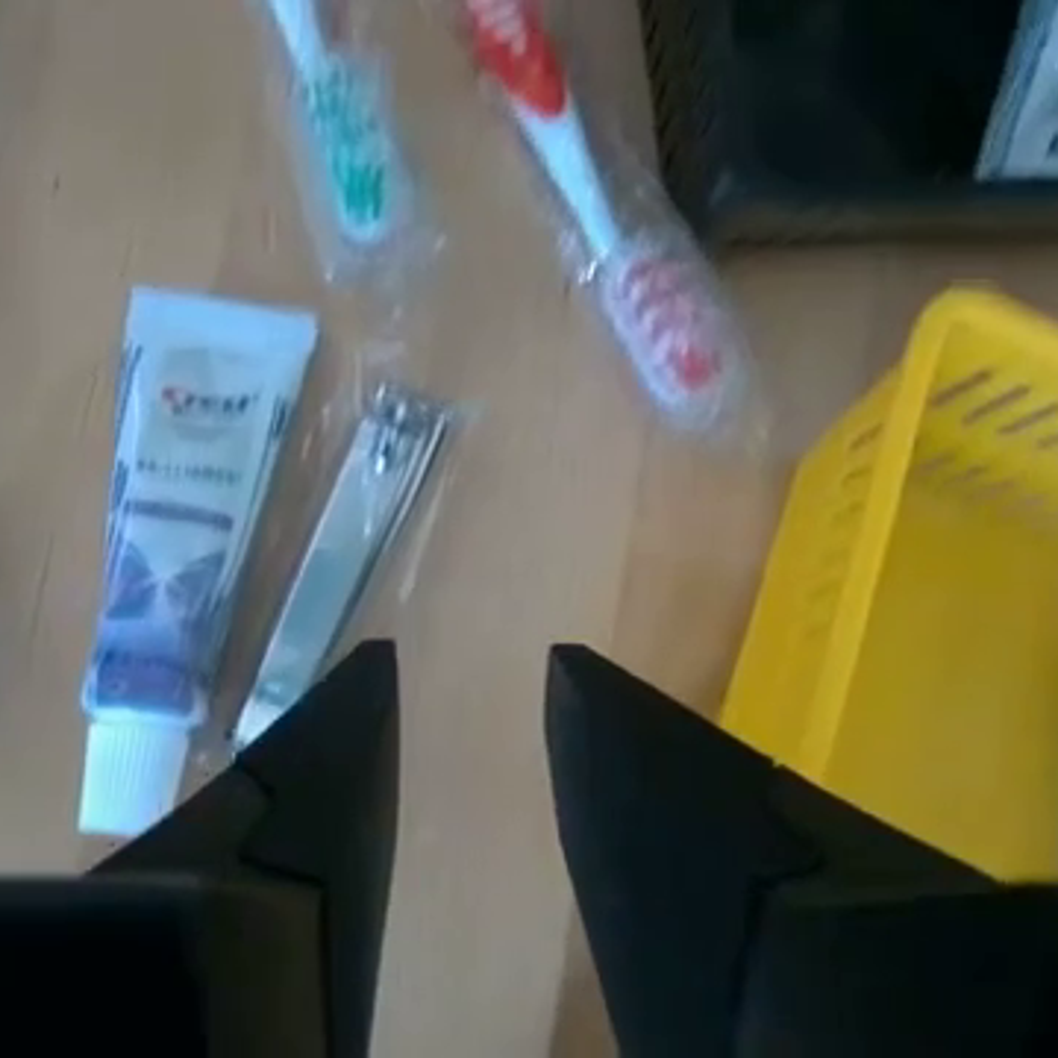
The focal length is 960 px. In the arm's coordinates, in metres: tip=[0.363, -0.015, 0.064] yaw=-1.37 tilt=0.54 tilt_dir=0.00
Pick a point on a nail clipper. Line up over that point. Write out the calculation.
Nail clipper: at (339, 556)
Where the gripper would land: (400, 684)
Error right in the image ≈ -0.012 m
Error up in the image ≈ 0.024 m
Image right, in the arm's axes = (cos(yaw), sin(yaw)) = (cos(-1.37), sin(-1.37)) = (0.199, -0.980)
Image up, in the arm's axes = (-sin(yaw), cos(yaw)) = (0.980, 0.199)
Move = error right × image right + error up × image up = -0.012 × (0.199, -0.980) + 0.024 × (0.980, 0.199) = (0.021, 0.017) m
Target = tip + move = (0.363, -0.015) + (0.021, 0.017) = (0.384, 0.002) m
Distance to move = √(0.021² + 0.017²) = 0.027 m
Already lined up (within 0.02 m)? 0.027 ≥ 0.02, so no
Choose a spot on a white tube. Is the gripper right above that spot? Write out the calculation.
White tube: at (180, 515)
Where the gripper would land: (400, 684)
Error right in the image ≈ -0.041 m
Error up in the image ≈ 0.030 m
Image right, in the arm's axes = (cos(yaw), sin(yaw)) = (cos(-1.37), sin(-1.37)) = (0.199, -0.980)
Image up, in the arm's axes = (-sin(yaw), cos(yaw)) = (0.980, 0.199)
Move = error right × image right + error up × image up = -0.041 × (0.199, -0.980) + 0.030 × (0.980, 0.199) = (0.021, 0.046) m
Target = tip + move = (0.363, -0.015) + (0.021, 0.046) = (0.384, 0.031) m
Distance to move = √(0.021² + 0.046²) = 0.051 m
Lined up (within 0.02 m)? 0.051 ≥ 0.02, so no
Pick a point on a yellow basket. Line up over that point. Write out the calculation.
Yellow basket: at (985, 556)
Where the gripper would land: (400, 684)
Error right in the image ≈ 0.125 m
Error up in the image ≈ 0.027 m
Image right, in the arm's axes = (cos(yaw), sin(yaw)) = (cos(-1.37), sin(-1.37)) = (0.199, -0.980)
Image up, in the arm's axes = (-sin(yaw), cos(yaw)) = (0.980, 0.199)
Move = error right × image right + error up × image up = 0.125 × (0.199, -0.980) + 0.027 × (0.980, 0.199) = (0.051, -0.117) m
Target = tip + move = (0.363, -0.015) + (0.051, -0.117) = (0.414, -0.132) m
Distance to move = √(0.051² + (-0.117)²) = 0.128 m
Already lined up (within 0.02 m)? 0.128 ≥ 0.02, so no
